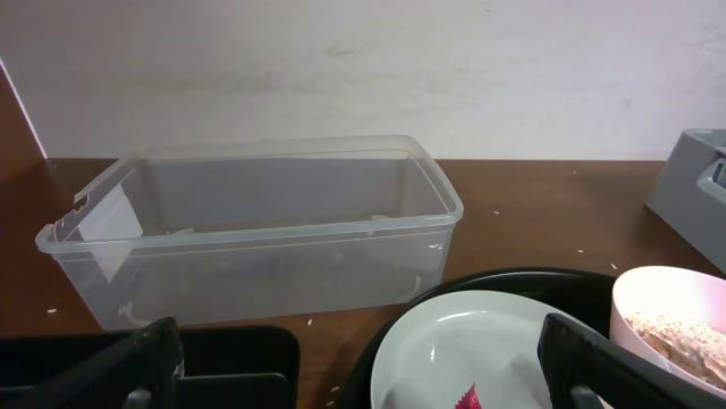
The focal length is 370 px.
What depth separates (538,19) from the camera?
0.514m

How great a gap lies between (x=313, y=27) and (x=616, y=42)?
437 millimetres

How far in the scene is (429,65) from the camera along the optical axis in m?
0.547

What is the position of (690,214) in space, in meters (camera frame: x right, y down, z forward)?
(0.370, 0.010, 0.413)

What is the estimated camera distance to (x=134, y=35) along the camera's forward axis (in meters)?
0.527

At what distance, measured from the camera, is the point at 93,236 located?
30.5 cm

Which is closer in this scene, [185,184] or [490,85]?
[185,184]

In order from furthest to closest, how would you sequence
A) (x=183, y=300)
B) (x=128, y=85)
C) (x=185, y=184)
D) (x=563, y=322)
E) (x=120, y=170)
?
1. (x=128, y=85)
2. (x=185, y=184)
3. (x=120, y=170)
4. (x=183, y=300)
5. (x=563, y=322)

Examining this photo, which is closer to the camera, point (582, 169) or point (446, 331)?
point (446, 331)

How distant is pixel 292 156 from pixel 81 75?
401 mm

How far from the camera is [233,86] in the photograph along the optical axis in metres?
0.564

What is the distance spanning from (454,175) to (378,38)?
231 millimetres

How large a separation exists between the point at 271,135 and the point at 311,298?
367mm

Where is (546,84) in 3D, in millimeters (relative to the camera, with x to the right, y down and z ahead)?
(278, -184, 557)

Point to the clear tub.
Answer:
(255,227)

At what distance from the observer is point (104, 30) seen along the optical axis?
0.524 metres

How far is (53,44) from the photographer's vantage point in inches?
21.05

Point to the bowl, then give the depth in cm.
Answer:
(675, 312), 29.9 cm

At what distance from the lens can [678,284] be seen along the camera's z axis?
0.975ft
